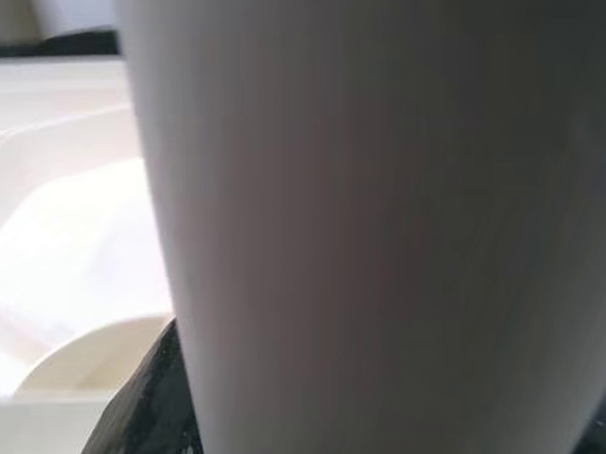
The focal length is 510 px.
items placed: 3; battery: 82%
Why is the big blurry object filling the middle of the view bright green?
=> It isn't green; it's a dull grey.
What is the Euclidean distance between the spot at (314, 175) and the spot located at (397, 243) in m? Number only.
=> 0.010
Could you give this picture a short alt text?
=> A large, blurry grey object close to the camera blocks most of the view, with bright white shapes to its left.
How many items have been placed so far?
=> 3 items
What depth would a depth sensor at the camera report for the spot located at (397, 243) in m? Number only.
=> 0.048
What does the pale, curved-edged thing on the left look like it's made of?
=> It looks like smooth white plastic, though the blur makes it hard to be certain.
